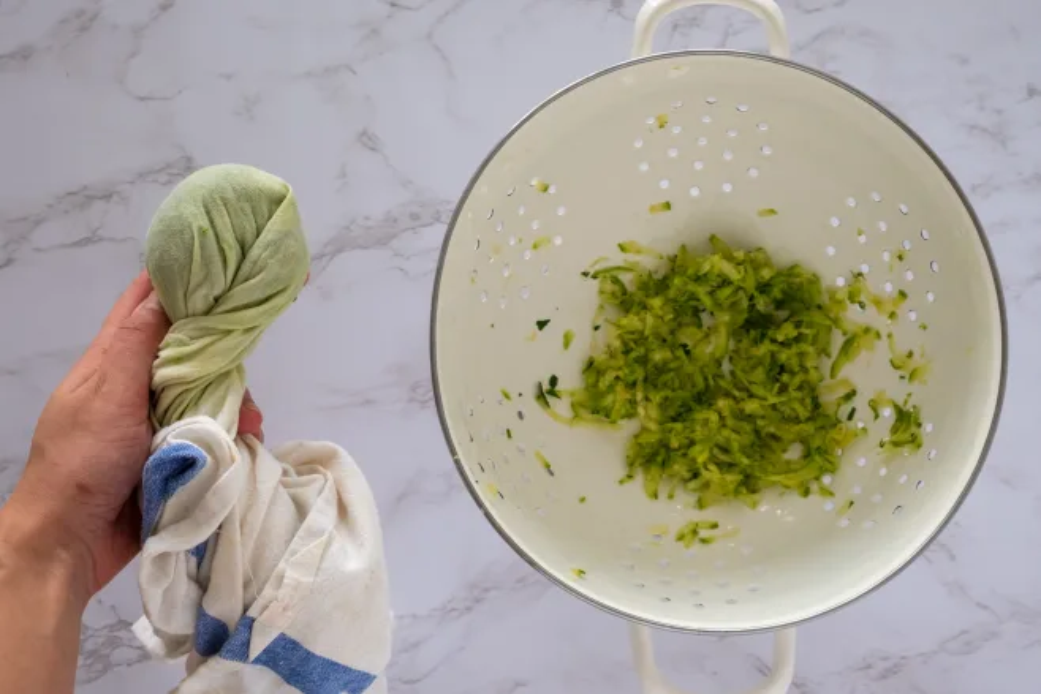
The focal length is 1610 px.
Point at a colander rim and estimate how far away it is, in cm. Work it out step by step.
Pixel: (435, 362)
Endpoints: (649, 59), (763, 628)
Apparent span = √((763 - 649)² + (628 - 59)²) = 580 px
Actual span ≈ 25.0 cm
Distance from the camera = focal length × actual span / apparent span = 1610 × 25.0 / 580 = 69.4 cm
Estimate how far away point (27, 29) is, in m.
0.81
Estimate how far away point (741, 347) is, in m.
0.79
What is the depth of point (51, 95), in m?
0.82
